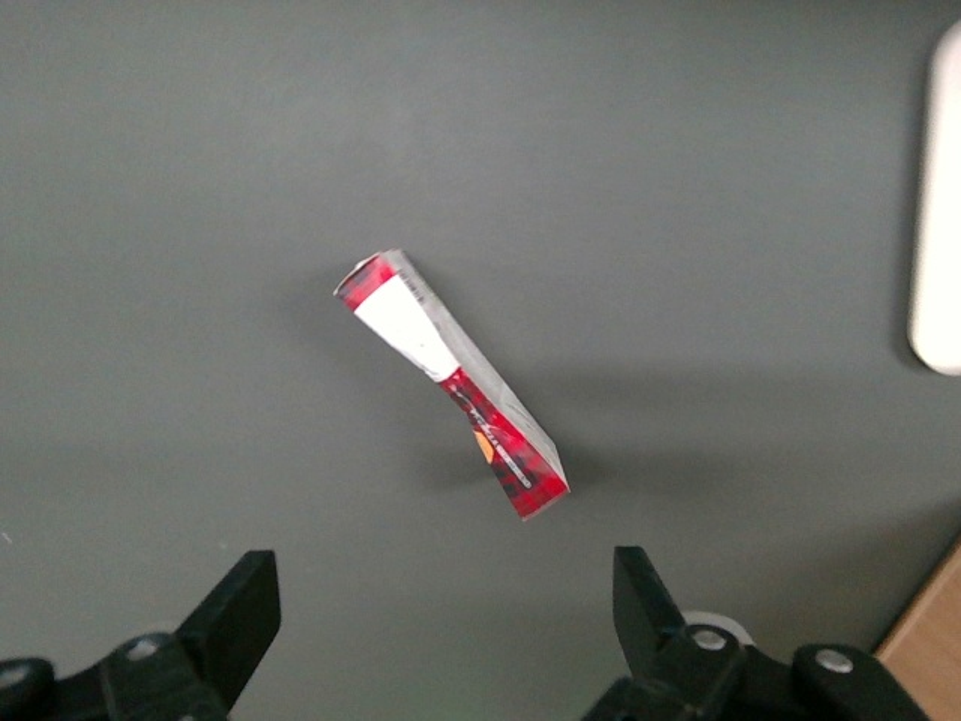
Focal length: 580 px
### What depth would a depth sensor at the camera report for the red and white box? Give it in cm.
Maybe 38.4 cm.

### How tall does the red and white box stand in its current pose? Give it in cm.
It stands 10.6 cm high.

